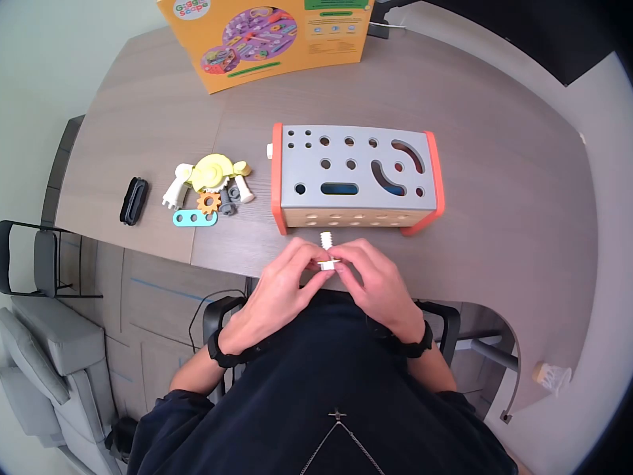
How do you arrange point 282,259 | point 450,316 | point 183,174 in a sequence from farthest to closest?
point 450,316 → point 183,174 → point 282,259

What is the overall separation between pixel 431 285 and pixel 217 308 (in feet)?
1.546

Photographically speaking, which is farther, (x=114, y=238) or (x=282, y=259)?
(x=114, y=238)

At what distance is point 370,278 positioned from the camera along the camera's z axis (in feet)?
0.981

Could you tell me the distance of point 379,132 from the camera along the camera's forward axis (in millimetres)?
329

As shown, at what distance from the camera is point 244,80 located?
48.4cm

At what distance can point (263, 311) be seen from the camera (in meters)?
0.300

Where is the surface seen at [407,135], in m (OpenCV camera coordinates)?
(0.143, -0.154, 0.333)

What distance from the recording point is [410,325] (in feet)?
1.050

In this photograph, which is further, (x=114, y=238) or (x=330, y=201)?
(x=114, y=238)

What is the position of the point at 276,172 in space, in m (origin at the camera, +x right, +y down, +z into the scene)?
(-0.052, -0.087, 0.313)

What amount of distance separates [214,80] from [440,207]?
573 millimetres

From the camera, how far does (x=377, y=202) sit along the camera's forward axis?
1.064 ft

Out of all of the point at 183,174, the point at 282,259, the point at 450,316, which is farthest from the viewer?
the point at 450,316

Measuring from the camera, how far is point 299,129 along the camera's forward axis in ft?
1.064

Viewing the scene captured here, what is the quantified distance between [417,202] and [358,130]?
0.133m

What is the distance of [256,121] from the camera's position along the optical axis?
19.20 inches

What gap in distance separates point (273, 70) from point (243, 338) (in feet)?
1.842

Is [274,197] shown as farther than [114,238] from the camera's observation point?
No

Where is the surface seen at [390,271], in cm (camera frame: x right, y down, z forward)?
(10.0, 4.6, 31.3)

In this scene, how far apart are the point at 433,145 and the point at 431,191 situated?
2.88 inches

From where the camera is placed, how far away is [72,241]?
1.002 metres

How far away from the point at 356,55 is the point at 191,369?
743 mm
